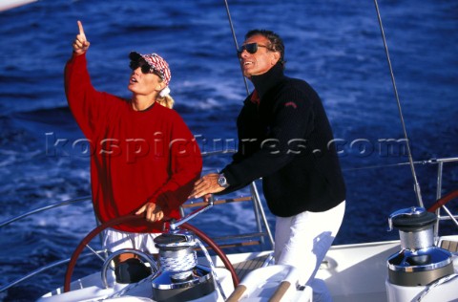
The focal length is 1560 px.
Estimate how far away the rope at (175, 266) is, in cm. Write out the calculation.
Edge pixels: (160, 263), (197, 263)
Actual size ≈ 8.0 cm
Size in pixels = 197 - 160 = 37 px
Distance = focal length · actual size / size in pixels = 1560 · 8.0 / 37 = 337.3 cm
